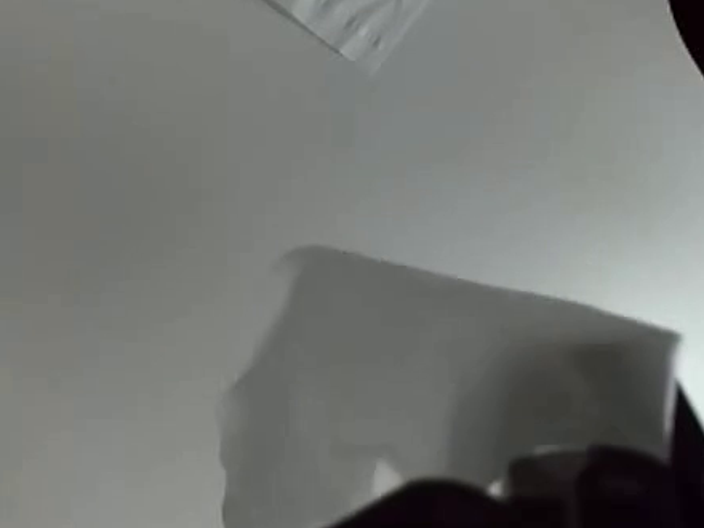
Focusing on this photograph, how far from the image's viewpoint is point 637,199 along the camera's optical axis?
2.133ft

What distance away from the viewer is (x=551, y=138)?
2.133 ft

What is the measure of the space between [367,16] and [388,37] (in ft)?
0.053

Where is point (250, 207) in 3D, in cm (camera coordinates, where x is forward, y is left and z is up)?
(61.5, 5.2, 2.9)

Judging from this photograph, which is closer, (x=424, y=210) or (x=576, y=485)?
(x=576, y=485)

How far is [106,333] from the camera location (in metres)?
0.589

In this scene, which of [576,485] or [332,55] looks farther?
[332,55]

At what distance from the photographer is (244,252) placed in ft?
1.998

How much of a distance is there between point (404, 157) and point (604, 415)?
49.0 centimetres

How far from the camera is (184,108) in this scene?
0.621 m

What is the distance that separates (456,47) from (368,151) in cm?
8.0

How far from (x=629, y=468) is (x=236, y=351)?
47.6 centimetres

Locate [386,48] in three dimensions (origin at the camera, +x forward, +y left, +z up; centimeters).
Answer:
(64.6, -1.9, 11.7)

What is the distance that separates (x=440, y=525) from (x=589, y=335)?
0.060 metres

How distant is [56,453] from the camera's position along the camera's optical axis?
0.573m

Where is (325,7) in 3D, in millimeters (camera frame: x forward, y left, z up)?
(644, 14, 139)

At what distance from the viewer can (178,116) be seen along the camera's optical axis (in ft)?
2.031

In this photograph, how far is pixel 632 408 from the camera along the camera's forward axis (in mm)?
149

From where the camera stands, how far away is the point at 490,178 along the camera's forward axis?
63.9 cm

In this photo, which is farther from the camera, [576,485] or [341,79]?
[341,79]

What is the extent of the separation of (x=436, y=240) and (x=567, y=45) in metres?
0.140
